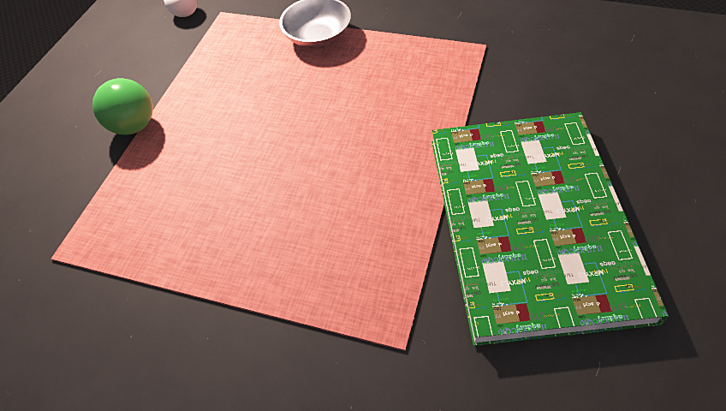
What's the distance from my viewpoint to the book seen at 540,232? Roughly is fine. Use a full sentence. The estimated depth of the book seen at 540,232 from the camera is 0.46 meters.
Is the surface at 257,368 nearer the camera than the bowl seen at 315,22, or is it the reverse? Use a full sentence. Out of the surface at 257,368 and the bowl seen at 315,22, closest to the camera is the surface at 257,368.
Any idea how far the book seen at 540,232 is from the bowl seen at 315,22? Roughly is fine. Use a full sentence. The distance of the book seen at 540,232 from the bowl seen at 315,22 is about 0.37 meters.
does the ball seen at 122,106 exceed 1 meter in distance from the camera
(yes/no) no
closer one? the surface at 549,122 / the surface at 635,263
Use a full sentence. Between the surface at 549,122 and the surface at 635,263, the one that comes first in depth is the surface at 635,263.
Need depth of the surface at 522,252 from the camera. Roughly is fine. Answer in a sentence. The distance from the camera to the surface at 522,252 comes out to 0.45 meters.
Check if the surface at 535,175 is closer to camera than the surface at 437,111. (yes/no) yes
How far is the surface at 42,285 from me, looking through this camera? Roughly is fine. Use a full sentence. The estimated depth of the surface at 42,285 from the camera is 0.50 meters.
